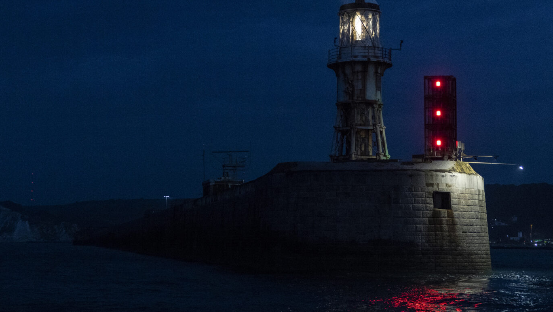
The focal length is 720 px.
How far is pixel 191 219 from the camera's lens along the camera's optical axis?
62098 millimetres

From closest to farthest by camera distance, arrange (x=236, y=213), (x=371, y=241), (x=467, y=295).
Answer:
(x=467, y=295)
(x=371, y=241)
(x=236, y=213)

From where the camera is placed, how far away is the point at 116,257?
72.8 metres

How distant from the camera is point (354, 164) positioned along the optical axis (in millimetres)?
36075

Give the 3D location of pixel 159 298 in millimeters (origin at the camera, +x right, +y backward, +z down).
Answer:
(-4287, -26314, 5179)

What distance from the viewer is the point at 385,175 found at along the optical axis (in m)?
35.5

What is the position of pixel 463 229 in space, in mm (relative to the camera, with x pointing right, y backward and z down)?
(9062, -36358, 3543)

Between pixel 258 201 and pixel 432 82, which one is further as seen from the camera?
pixel 432 82

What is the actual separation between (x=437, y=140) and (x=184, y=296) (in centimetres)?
3054

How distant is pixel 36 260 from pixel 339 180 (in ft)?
140

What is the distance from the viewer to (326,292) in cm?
2706

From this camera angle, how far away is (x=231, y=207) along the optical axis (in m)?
47.0

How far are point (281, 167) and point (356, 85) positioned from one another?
1100 centimetres

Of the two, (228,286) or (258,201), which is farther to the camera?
(258,201)

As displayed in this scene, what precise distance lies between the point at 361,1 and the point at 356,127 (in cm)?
850

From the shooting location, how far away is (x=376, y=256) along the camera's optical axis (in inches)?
1380

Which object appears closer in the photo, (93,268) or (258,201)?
(258,201)

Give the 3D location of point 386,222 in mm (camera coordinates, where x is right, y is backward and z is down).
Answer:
(5191, -35227, 3164)

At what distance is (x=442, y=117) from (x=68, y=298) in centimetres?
3385

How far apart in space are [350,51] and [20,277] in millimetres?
24435

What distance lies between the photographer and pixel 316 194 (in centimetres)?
3608

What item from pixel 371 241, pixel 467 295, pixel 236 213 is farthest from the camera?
pixel 236 213

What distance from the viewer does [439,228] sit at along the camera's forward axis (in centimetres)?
3555
